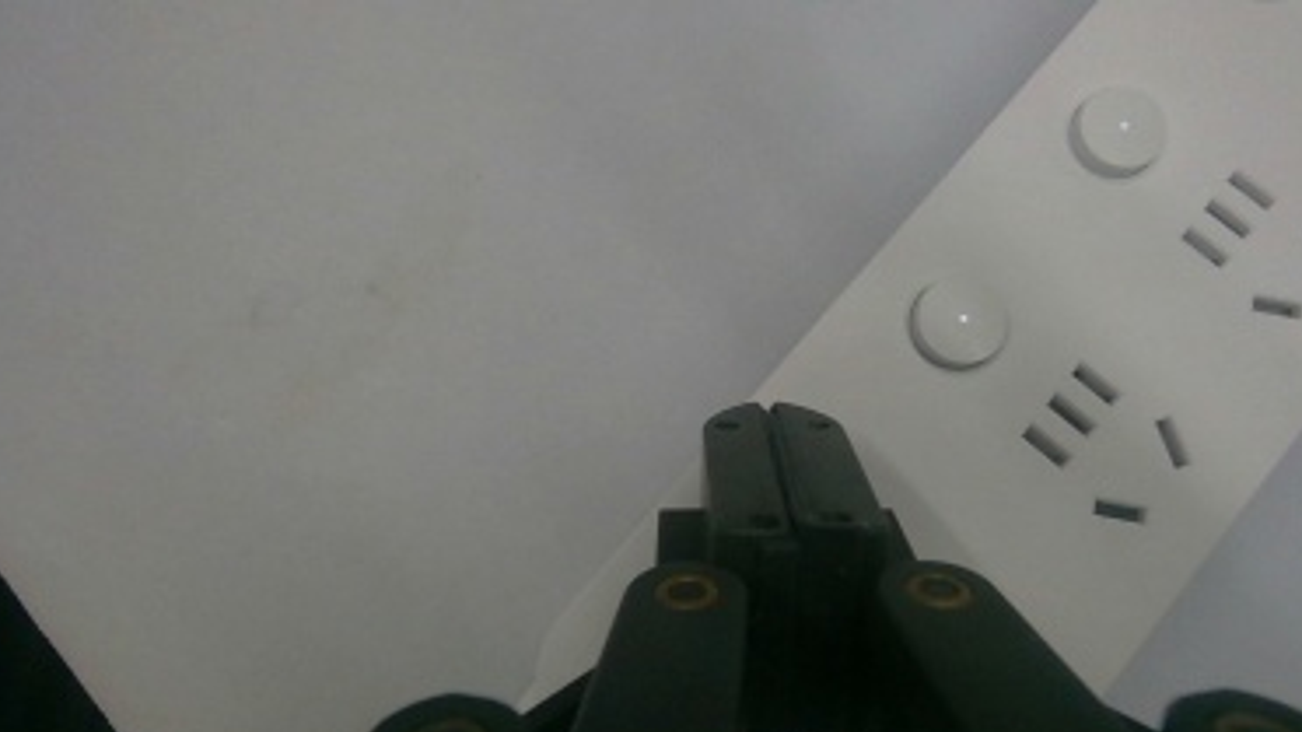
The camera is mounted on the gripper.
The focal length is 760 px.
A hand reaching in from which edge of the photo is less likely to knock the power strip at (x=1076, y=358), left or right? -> left
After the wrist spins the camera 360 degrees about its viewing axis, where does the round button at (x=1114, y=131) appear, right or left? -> right
